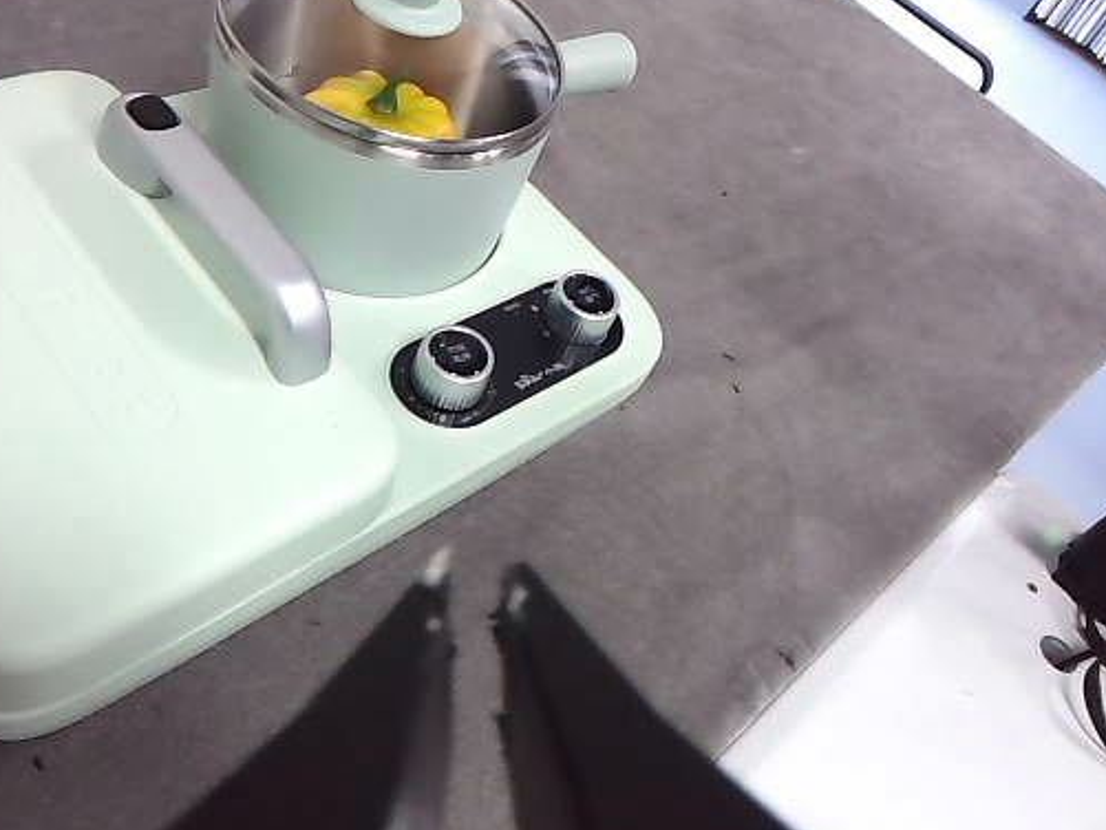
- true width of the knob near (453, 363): 3.3 cm
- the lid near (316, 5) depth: 45.4 cm
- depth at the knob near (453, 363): 43.0 cm
